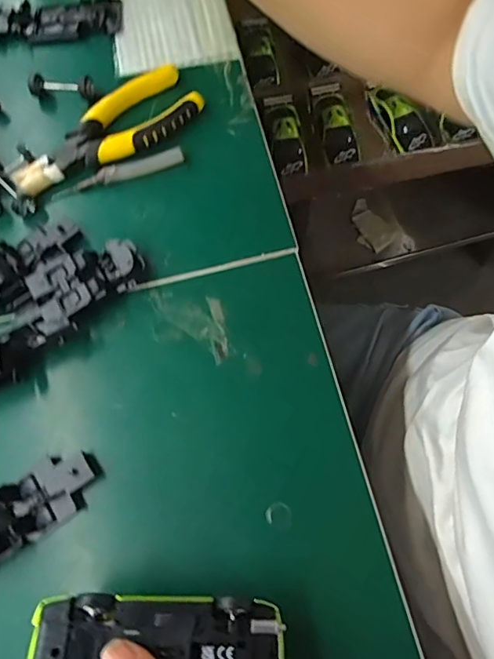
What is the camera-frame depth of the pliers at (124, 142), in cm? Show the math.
Edge pixels: (23, 193), (195, 91)
Actual size parallel to the image plane ≈ 16.6 cm
Size in the image = √((195 - 23)² + (193 - 91)²) = 200 px
Focal length ≈ 490 px
Distance from the camera = focal length · actual size / size in the image = 490 · 16.6 / 200 = 40.7 cm
